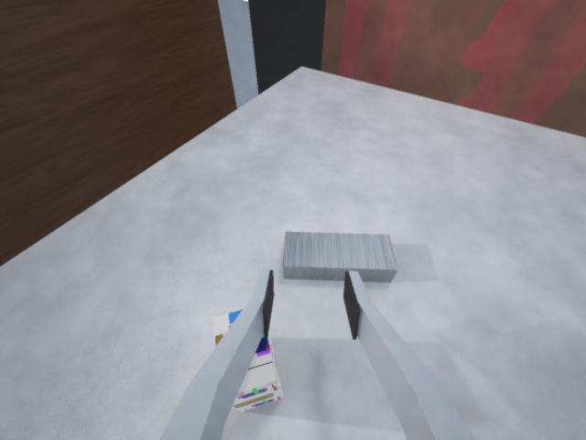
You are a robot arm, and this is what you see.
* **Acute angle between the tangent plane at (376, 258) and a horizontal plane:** 0 deg
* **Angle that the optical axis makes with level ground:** 51 deg
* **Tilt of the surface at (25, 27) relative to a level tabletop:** 90 deg
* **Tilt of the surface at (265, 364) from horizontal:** 0 deg
